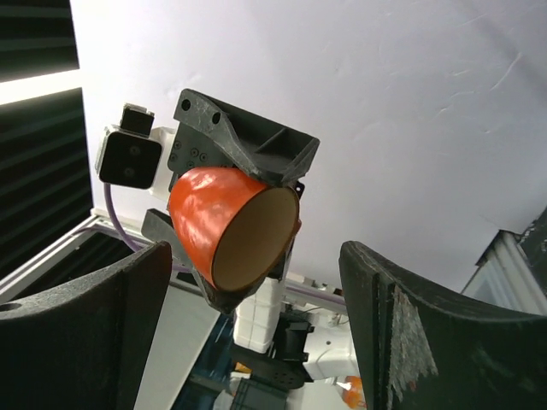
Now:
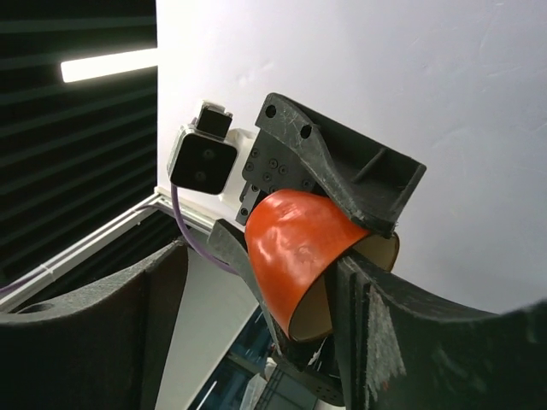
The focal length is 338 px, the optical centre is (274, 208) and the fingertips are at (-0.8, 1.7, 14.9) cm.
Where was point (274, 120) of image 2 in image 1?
[190, 112]
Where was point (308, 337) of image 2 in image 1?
[235, 287]
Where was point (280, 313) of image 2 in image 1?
[203, 265]
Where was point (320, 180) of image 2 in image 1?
[228, 153]
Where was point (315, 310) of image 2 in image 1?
[239, 262]
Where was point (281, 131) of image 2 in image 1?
[196, 121]
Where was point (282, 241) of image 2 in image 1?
[198, 204]
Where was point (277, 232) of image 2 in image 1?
[193, 198]
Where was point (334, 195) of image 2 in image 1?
[238, 161]
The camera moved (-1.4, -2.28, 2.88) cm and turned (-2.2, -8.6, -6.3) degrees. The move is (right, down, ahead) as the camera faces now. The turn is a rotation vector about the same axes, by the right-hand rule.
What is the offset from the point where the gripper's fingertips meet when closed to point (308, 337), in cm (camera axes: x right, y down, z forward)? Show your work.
Match in image 1: (235, 287)
Lens distortion: small
With the camera's turn undone = (235, 287) rotated by (2.2, 8.6, 6.3) degrees = (278, 271)
Shift in y = 271 − 337 = -66 px
Pixels from centre = 271 − 208 = 63 px
Depth = (focal length × move down − pixels from centre × move ahead) ÷ shift = (338 × (-2.28) − 63 × 2.88) ÷ (-66) = (-770.64 − 181.44) ÷ (-66) = -952.08 ÷ (-66) = 14.4 cm
Right of the camera = (x − centre x) × depth ÷ focal length = (308 − 274) × 14.4 ÷ 338 = 1.4 cm
Down from the camera = (y − centre y) × depth ÷ focal length = (337 − 208) × 14.4 ÷ 338 = 5.5 cm
From the fingertips = (right, down, depth) − fingertips = (1.4, 5.5, 14.4) − (-0.8, 1.7, 14.9) = (2.2, 3.8, -0.5) cm
Between the fingers? no
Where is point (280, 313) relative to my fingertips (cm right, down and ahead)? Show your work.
Match in image 1: (203, 265)
Lens distortion: small
With the camera's turn undone = (203, 265) rotated by (2.2, 8.6, 6.3) degrees = (250, 246)
Shift in y = 246 − 313 = -67 px
Pixels from centre = 246 − 208 = 38 px
Depth = (focal length × move down − pixels from centre × move ahead) ÷ shift = (338 × (-2.28) − 38 × 2.88) ÷ (-67) = (-770.64 − 109.44) ÷ (-67) = -880.08 ÷ (-67) = 13.1 cm
Right of the camera = (x − centre x) × depth ÷ focal length = (280 − 274) × 13.1 ÷ 338 = 0.2 cm
Down from the camera = (y − centre y) × depth ÷ focal length = (313 − 208) × 13.1 ÷ 338 = 4.1 cm
From the fingertips = (right, down, depth) − fingertips = (0.2, 4.1, 13.1) − (-0.8, 1.7, 14.9) = (1.0, 2.4, -1.8) cm
Between the fingers? maybe
